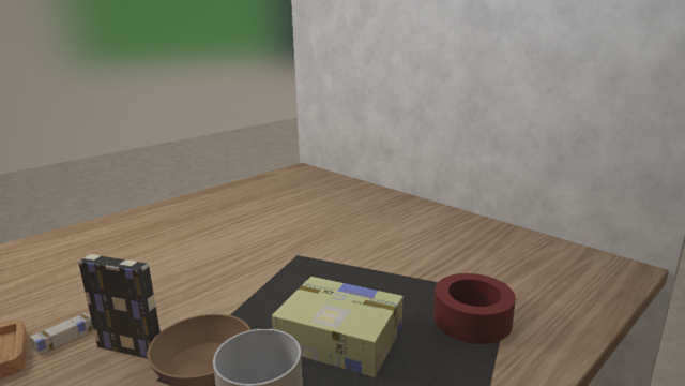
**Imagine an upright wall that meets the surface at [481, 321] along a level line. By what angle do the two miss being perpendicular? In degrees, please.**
90°

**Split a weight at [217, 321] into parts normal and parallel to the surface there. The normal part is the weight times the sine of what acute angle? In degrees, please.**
19°

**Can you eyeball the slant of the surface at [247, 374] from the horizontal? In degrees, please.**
90°

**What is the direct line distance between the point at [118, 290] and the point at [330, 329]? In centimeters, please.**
28.1 cm

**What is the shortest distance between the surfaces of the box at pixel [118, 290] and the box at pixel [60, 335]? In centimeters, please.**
3.7 cm

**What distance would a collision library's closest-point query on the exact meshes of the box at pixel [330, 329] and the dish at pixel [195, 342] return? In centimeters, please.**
2.9 cm

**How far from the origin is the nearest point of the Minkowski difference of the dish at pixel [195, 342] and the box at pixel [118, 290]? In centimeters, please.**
0.8 cm

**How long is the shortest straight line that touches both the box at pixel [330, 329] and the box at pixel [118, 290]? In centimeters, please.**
15.4 cm

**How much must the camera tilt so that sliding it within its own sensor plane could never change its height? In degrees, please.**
70°

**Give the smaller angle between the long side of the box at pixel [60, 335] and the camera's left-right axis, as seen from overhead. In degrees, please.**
49°

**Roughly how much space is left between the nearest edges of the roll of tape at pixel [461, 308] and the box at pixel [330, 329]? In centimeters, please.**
5.1 cm

